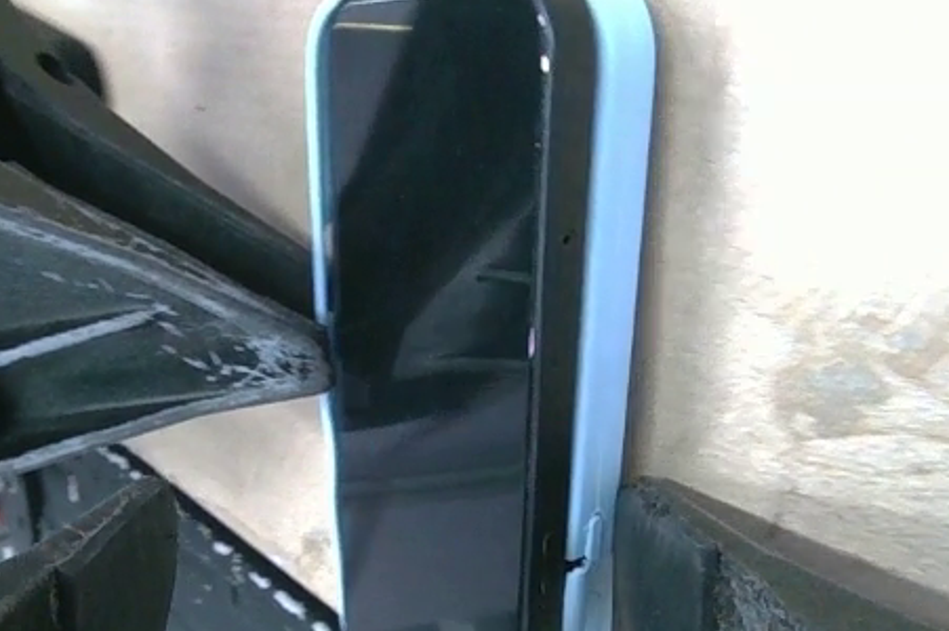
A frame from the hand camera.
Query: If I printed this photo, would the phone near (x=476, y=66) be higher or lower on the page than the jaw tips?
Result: higher
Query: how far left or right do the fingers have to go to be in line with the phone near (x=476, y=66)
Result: right 0.5 inches
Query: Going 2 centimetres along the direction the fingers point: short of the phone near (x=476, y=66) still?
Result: yes
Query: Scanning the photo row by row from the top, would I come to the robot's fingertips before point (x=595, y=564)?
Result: yes
